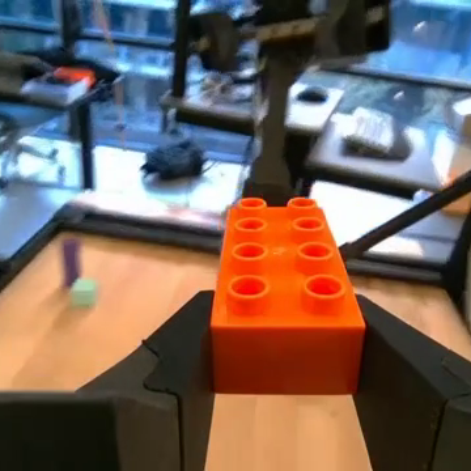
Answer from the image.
Query: If this photo were mirrored by mistake, on which side of the purple block seen at column 72, row 244 would the small orange-red plastic studded block seen at column 287, row 322 appear, right or left?
1: left 2: right
Result: 1
Query: If this photo were placed immediately to the left of another photo, would the purple block seen at column 72, row 244 be closer to the join than to this photo's outer edge?
1: no 2: yes
Result: 1
Query: Compared with the small orange-red plastic studded block seen at column 287, row 322, does the purple block seen at column 72, row 244 have more room between it and the photo's bottom edge?
1: yes 2: no
Result: 1
Query: Flicking between left and right images of a stereo camera here, which would appear to jump more: the small orange-red plastic studded block seen at column 287, row 322 or the purple block seen at column 72, row 244?
1: the purple block 2: the small orange-red plastic studded block
Result: 2
